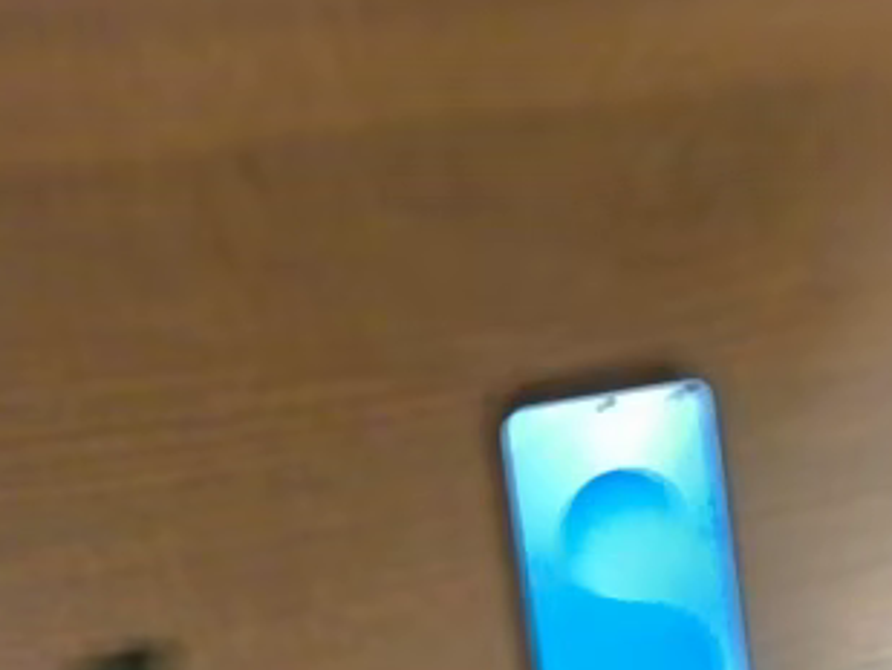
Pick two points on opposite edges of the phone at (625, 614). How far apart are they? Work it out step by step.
True size: about 7.5 cm
Opposite edges: (528, 628), (737, 598)
Apparent size = sqrt((737 - 528)^2 + (628 - 598)^2) = 211 px
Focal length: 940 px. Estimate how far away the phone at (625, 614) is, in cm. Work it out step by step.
Distance from the camera = focal length * true size / apparent size = 940 * 7.5 / 211 = 33.4 cm
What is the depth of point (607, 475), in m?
0.321
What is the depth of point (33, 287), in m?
0.289
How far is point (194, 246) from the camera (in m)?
0.299
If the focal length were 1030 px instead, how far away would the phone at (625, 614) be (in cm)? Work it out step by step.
Distance from the camera = focal length * true size / apparent size = 1030 * 7.5 / 211 = 36.6 cm
